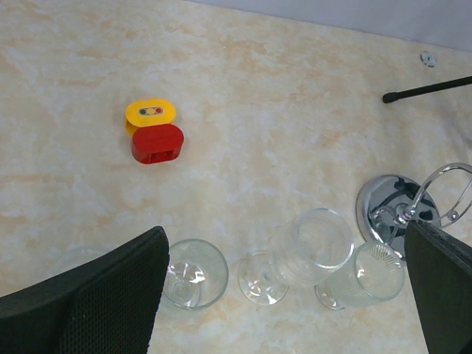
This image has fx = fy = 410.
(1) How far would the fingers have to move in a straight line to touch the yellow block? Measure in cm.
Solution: approximately 43.1 centimetres
